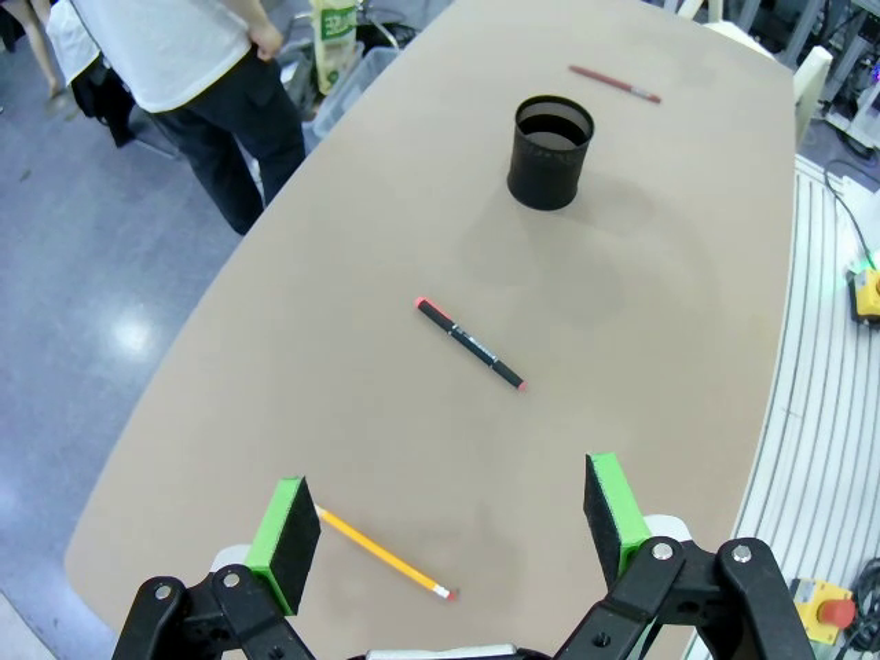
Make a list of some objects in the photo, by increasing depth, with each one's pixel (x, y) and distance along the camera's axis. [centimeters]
yellow pencil: [326, 516], 42.0 cm
black marker pen: [428, 308], 49.0 cm
black cup: [553, 135], 51.7 cm
white chair: [809, 80], 80.3 cm
green and white bag: [333, 21], 160.1 cm
plastic bin: [376, 61], 178.1 cm

